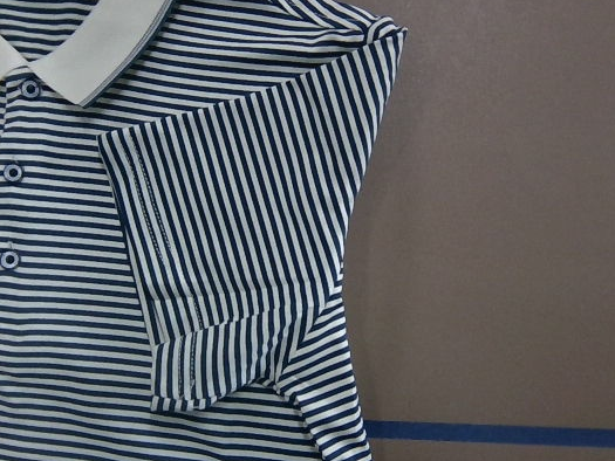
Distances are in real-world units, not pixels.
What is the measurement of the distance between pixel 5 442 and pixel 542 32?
0.380m

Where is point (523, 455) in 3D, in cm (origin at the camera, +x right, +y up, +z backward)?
(11.6, -12.1, -29.3)

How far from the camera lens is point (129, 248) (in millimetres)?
301

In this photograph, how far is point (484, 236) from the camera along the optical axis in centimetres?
30.3

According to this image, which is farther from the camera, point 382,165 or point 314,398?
point 382,165

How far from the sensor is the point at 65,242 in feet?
0.995

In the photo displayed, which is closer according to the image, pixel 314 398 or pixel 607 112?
pixel 314 398

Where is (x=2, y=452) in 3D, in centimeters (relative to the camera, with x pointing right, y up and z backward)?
(-17.1, -12.5, -29.3)

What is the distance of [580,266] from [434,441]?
0.124 meters

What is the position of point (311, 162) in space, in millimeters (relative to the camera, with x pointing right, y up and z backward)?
(2, 38, -304)

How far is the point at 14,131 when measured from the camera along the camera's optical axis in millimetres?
305

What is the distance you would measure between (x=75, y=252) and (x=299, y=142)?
142mm

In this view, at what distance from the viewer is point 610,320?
0.298 m

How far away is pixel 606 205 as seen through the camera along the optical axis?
11.94 inches

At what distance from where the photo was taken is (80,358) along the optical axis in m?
0.297

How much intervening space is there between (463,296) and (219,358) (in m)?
0.137

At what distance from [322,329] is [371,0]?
0.621 ft

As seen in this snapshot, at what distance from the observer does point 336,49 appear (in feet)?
1.008

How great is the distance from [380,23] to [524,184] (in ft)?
0.387

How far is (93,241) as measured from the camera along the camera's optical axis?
30.4cm
